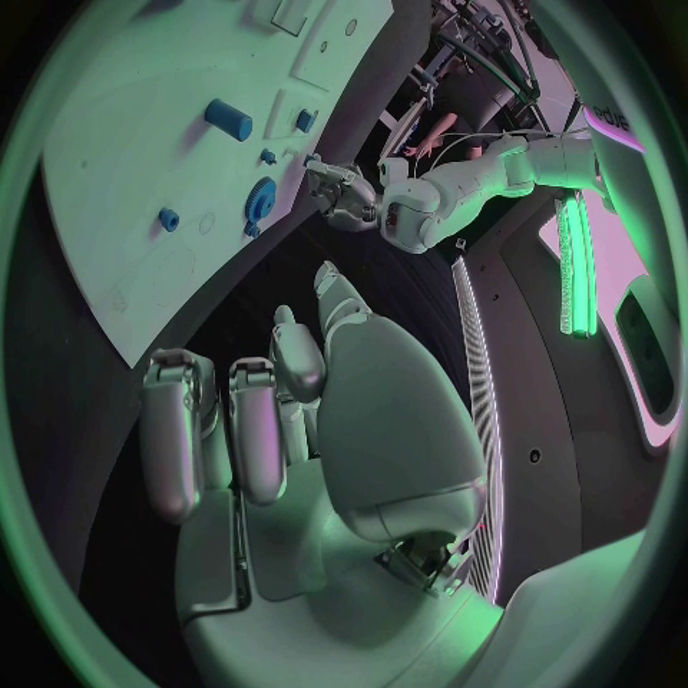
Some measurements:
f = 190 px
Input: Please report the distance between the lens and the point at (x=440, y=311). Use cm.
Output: 162 cm
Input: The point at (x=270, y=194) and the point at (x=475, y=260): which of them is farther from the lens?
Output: The point at (x=475, y=260)
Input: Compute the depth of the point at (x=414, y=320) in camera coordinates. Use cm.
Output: 129 cm
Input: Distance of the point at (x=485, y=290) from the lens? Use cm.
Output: 171 cm
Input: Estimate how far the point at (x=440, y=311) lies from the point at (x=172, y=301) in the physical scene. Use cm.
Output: 185 cm
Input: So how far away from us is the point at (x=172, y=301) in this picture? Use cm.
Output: 18 cm
